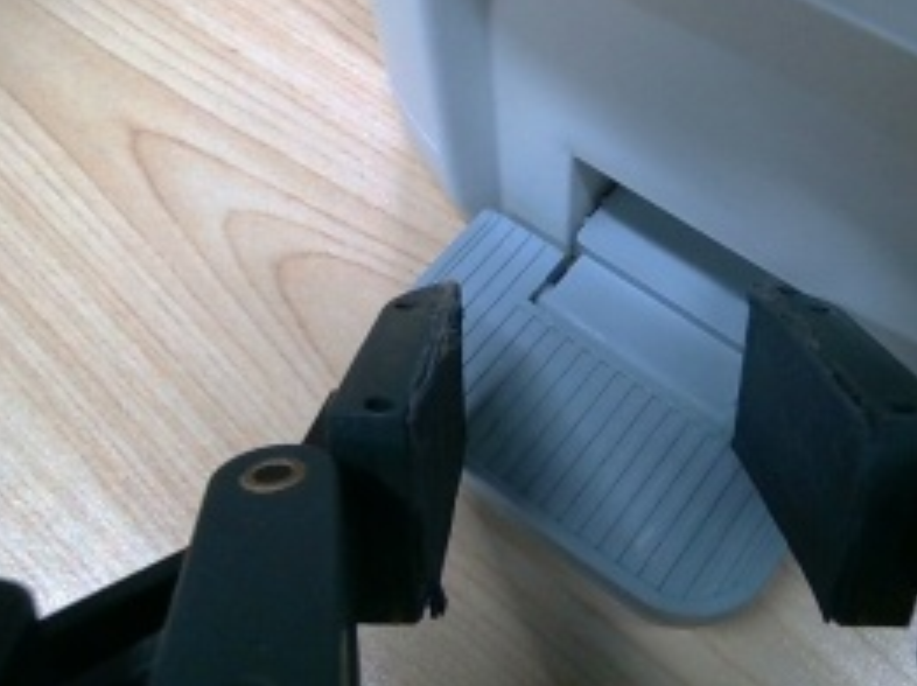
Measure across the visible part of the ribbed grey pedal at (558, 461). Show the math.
Physical size: about 2.5 cm
Edges: (510, 509), (645, 377)
Size in pixels = sqrt((645 - 510)^2 + (509 - 377)^2) = 189 px
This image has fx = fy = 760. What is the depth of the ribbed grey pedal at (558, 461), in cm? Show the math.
Depth = focal length * physical size / size in pixels = 760 * 2.5 / 189 = 10.1 cm
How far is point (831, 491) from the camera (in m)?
0.074
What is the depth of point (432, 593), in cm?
7.8
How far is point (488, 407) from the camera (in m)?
0.103
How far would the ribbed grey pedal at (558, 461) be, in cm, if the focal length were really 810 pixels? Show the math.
Depth = focal length * physical size / size in pixels = 810 * 2.5 / 189 = 10.7 cm
